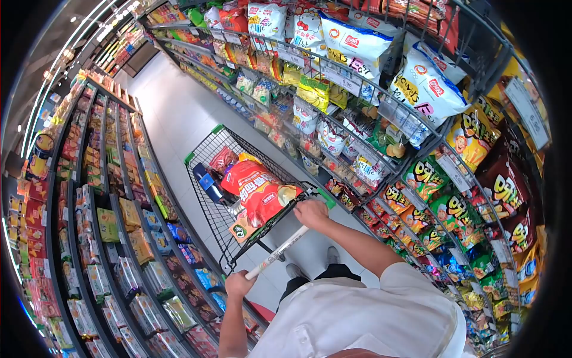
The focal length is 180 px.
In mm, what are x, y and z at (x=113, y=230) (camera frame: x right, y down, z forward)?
(-1136, 289, 867)

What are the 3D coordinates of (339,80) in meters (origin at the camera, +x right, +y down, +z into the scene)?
(0.149, -0.256, 0.362)

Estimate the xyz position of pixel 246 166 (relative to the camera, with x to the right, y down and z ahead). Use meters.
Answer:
(-0.162, -0.118, 0.968)

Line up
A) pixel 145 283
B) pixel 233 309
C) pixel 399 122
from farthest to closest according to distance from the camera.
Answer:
pixel 145 283 > pixel 233 309 > pixel 399 122

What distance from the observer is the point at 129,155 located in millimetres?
1638

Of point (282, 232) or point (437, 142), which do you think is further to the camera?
point (282, 232)

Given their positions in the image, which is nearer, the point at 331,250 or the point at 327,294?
the point at 327,294

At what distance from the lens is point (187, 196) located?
1.90m

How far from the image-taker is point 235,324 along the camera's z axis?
433 mm

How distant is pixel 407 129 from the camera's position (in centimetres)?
31.1

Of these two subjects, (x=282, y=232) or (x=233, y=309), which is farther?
(x=282, y=232)

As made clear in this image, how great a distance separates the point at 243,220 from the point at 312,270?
796 millimetres

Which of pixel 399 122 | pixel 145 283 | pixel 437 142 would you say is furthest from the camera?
pixel 145 283

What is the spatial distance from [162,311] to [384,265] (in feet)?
3.70

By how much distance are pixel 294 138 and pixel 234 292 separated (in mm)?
1100

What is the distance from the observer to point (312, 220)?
571 mm

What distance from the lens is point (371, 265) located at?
389 millimetres

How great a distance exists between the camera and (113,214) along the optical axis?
94.0 cm

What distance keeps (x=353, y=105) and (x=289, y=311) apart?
770mm

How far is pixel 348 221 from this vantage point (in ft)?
4.50

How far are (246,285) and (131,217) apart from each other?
113.7 cm

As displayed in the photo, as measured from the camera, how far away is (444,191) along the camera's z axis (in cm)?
43.1

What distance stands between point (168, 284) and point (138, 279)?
0.752ft
